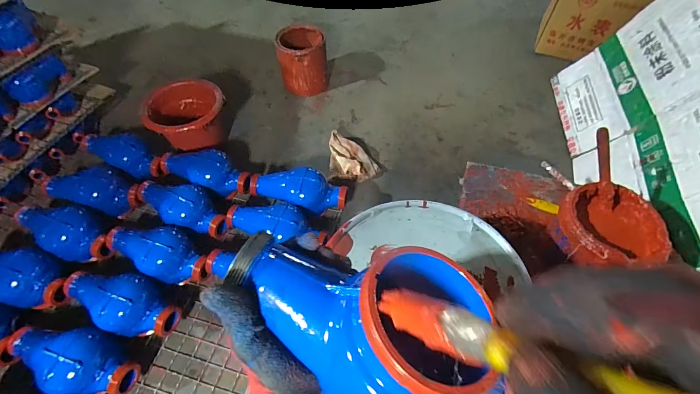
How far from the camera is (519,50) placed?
1230 millimetres

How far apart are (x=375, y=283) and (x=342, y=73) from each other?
113.6 centimetres

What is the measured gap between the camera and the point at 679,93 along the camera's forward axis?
75.3 centimetres

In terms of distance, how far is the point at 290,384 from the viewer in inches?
9.84

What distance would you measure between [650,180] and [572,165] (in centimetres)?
23.0

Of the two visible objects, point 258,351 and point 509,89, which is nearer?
point 258,351

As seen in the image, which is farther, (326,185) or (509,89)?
(509,89)

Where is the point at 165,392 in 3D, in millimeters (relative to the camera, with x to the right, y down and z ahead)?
(-376, 398, 681)

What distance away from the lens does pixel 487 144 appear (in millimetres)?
1012

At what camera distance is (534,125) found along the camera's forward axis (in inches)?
40.79

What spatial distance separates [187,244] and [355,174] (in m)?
0.46

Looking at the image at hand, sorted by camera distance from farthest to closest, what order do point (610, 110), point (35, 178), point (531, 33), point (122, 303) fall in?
point (531, 33) → point (35, 178) → point (610, 110) → point (122, 303)

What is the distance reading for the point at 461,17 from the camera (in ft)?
4.34

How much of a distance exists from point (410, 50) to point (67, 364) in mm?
1320

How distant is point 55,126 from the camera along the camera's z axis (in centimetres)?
100.2

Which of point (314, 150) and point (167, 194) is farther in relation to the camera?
point (314, 150)

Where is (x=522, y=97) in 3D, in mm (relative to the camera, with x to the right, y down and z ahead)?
(570, -326, 1103)

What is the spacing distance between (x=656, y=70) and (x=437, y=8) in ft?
2.70

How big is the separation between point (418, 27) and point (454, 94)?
38.6 centimetres

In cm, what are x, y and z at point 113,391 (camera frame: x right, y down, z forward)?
(-42.7, 35.1, 60.6)

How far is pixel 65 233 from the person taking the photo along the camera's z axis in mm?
796

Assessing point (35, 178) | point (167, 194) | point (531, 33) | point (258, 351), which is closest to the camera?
point (258, 351)

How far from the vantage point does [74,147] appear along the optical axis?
3.528ft
